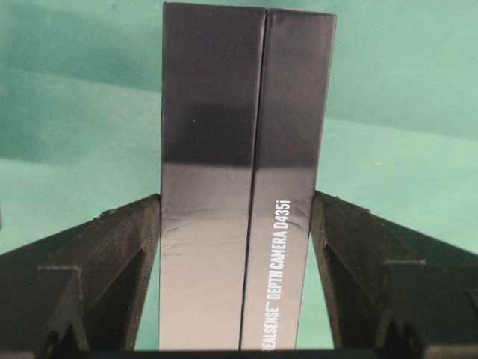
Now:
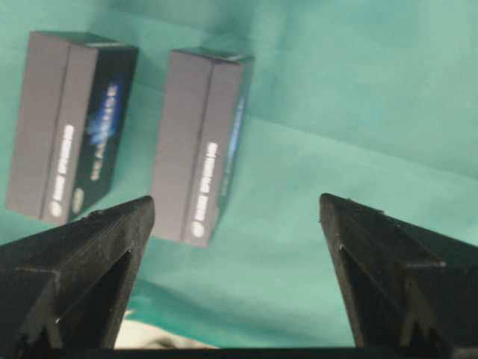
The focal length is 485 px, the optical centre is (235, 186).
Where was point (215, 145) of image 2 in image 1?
hidden
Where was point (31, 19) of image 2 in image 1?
out of view
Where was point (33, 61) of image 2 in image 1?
out of view
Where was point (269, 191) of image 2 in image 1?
hidden
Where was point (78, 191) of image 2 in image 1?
hidden
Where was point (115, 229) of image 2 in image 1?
on the gripper
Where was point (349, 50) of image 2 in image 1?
out of view
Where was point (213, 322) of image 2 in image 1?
out of view
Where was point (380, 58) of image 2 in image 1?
out of view
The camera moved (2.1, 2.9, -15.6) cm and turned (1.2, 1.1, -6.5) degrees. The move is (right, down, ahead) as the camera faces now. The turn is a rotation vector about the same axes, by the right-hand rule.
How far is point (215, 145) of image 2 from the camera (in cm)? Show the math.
Same point in image 1: hidden, so can't triangulate
Estimated depth: about 35.1 cm
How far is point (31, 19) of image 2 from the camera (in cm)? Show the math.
Same point in image 1: out of view, so can't triangulate
Estimated depth: about 42.5 cm
